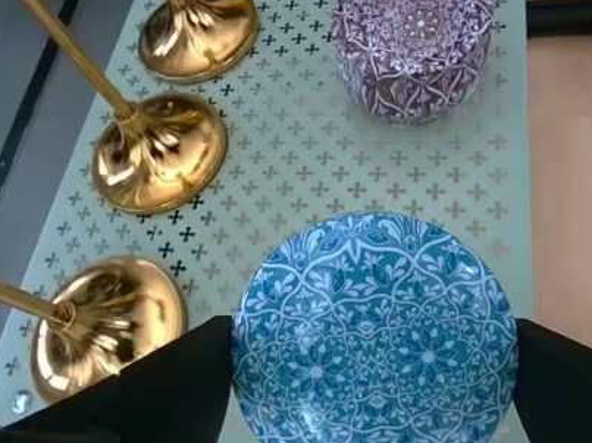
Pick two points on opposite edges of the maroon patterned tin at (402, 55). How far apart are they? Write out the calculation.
Physical size ≈ 5.6 cm
Edges: (338, 55), (486, 55)
Size in pixels = 486 − 338 = 148 px
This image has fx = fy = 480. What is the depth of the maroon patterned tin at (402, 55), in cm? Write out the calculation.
Distance = focal length × physical size ÷ size in pixels = 480 × 5.6 ÷ 148 = 18.2 cm
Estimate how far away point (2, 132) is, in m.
1.688
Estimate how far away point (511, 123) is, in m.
0.195
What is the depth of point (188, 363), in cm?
8.0
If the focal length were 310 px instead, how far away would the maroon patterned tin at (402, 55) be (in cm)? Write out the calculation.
Distance = focal length × physical size ÷ size in pixels = 310 × 5.6 ÷ 148 = 11.7 cm
